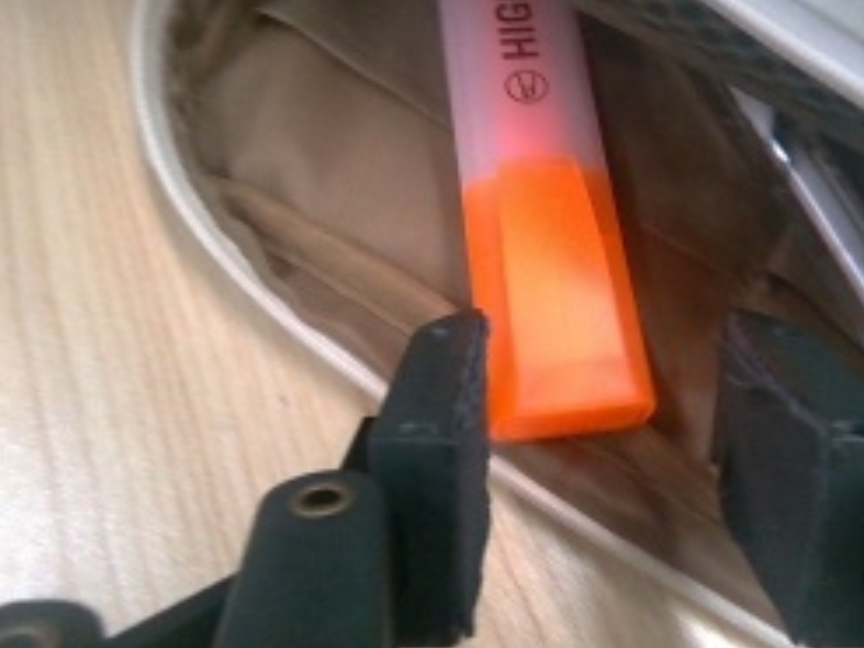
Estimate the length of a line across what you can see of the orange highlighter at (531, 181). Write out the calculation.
Physical size ≈ 2.1 cm
Edges: (464, 193), (606, 169)
Size in the image = sqrt((606 - 464)^2 + (193 - 169)^2) = 144 px
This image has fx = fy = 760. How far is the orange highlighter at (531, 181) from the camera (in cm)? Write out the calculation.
Distance from the camera = focal length * physical size / size in the image = 760 * 2.1 / 144 = 11.1 cm
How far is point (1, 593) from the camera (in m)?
0.113
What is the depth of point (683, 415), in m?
0.126
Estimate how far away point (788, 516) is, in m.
0.077
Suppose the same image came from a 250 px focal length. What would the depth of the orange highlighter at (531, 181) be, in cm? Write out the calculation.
Distance from the camera = focal length * physical size / size in the image = 250 * 2.1 / 144 = 3.6 cm
